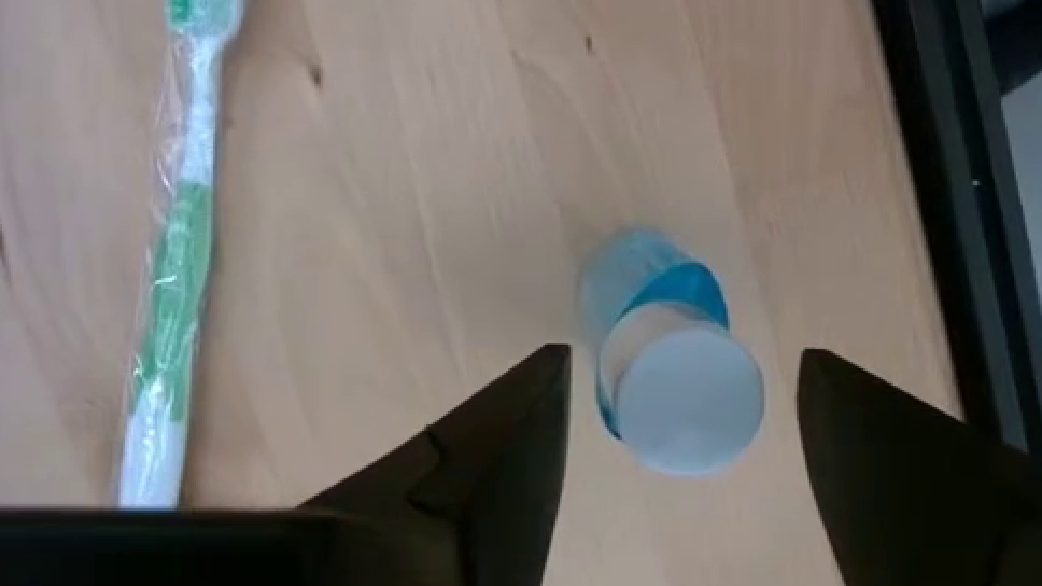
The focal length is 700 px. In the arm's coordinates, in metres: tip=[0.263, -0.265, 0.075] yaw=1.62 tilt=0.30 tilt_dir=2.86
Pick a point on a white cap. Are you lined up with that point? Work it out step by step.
White cap: at (666, 373)
Going straight down, the gripper lands at: (682, 376)
Error right in the image ≈ -0.004 m
Error up in the image ≈ 0.002 m
Image right, in the arm's axes = (cos(yaw), sin(yaw)) = (cos(1.62), sin(1.62)) = (-0.049, 0.999)
Image up, in the arm's axes = (-sin(yaw), cos(yaw)) = (-0.999, -0.049)
Move = error right · image right + error up · image up = -0.004 · (-0.049, 0.999) + 0.002 · (-0.999, -0.049) = (-0.002, -0.004) m
New position = tip + move = (0.263, -0.265) + (-0.002, -0.004) = (0.261, -0.269) m
Length of the move = √((-0.002)² + (-0.004)²) = 0.004 m
Lined up (within 0.02 m)? 0.004 < 0.02, so yes
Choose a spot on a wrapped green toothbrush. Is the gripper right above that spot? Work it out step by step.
Wrapped green toothbrush: at (177, 216)
Going straight down, the gripper lands at: (682, 376)
Error right in the image ≈ -0.113 m
Error up in the image ≈ 0.025 m
Image right, in the arm's axes = (cos(yaw), sin(yaw)) = (cos(1.62), sin(1.62)) = (-0.049, 0.999)
Image up, in the arm's axes = (-sin(yaw), cos(yaw)) = (-0.999, -0.049)
Move = error right · image right + error up · image up = -0.113 · (-0.049, 0.999) + 0.025 · (-0.999, -0.049) = (-0.019, -0.114) m
New position = tip + move = (0.263, -0.265) + (-0.019, -0.114) = (0.244, -0.379) m
Length of the move = √((-0.019)² + (-0.114)²) = 0.116 m
Lined up (within 0.02 m)? 0.116 ≥ 0.02, so no
